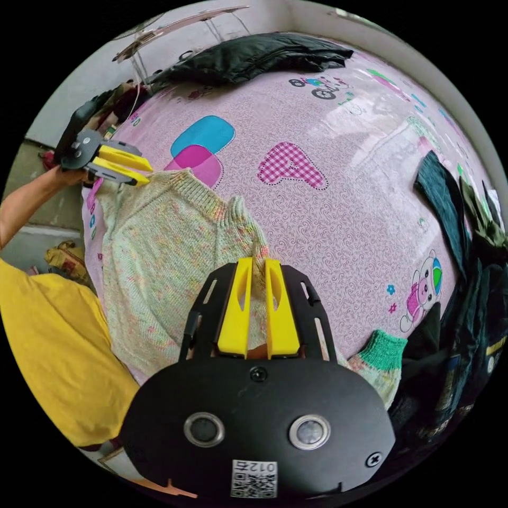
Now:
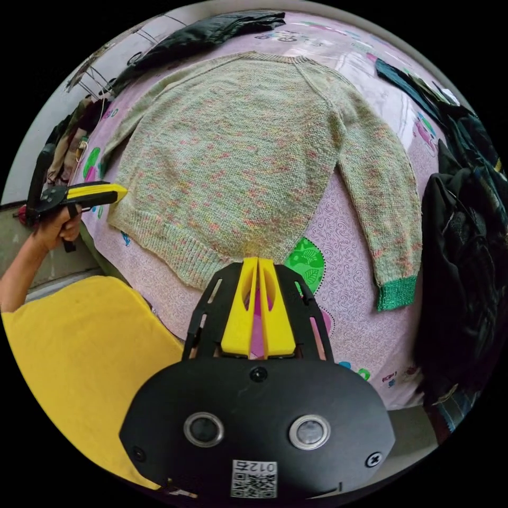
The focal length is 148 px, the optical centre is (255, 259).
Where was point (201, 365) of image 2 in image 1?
on the gripper
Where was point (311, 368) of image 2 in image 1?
on the gripper
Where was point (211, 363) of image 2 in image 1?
on the gripper
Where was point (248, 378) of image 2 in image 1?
on the gripper
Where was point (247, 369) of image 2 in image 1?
on the gripper
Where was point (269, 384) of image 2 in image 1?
on the gripper
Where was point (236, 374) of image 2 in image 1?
on the gripper
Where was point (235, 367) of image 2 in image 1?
on the gripper
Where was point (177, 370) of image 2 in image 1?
on the gripper
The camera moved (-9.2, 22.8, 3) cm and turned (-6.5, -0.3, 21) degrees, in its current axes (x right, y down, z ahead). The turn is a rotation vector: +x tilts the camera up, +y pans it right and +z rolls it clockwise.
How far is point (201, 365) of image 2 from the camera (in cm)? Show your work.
In image 1: it moves with the camera, so can't triangulate
Estimated depth ≈ 4.5 cm
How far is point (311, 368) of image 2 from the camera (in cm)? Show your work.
In image 1: it moves with the camera, so can't triangulate
Estimated depth ≈ 4.5 cm
